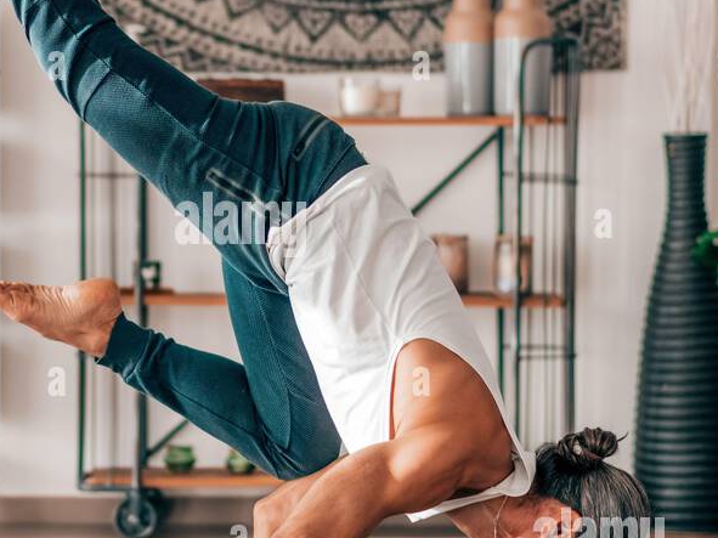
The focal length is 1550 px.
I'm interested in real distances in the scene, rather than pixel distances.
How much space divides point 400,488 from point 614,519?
0.43 meters

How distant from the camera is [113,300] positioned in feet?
10.3

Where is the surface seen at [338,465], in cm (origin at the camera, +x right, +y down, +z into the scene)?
(-4, 35, 275)

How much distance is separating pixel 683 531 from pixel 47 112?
239cm

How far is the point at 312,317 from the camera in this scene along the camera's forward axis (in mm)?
2839

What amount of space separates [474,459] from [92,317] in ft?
2.83

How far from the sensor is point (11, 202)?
16.3 feet

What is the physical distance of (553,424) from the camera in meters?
5.08

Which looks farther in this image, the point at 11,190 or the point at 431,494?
the point at 11,190

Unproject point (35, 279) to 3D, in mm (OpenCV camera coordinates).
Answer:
(-1046, 35, 4974)

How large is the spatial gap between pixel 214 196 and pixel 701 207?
2.43 m

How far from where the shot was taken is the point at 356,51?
5.01m

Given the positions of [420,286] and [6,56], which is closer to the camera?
[420,286]

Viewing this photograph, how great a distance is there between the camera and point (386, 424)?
2.81 m

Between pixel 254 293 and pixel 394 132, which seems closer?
pixel 254 293

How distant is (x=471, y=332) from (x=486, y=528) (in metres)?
0.39

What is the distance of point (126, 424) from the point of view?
503 cm

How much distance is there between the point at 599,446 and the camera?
2944 millimetres

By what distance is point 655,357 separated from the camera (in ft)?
16.0

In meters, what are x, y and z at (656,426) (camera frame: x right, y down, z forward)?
(0.91, 0.48, 4.85)

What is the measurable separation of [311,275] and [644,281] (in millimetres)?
2513
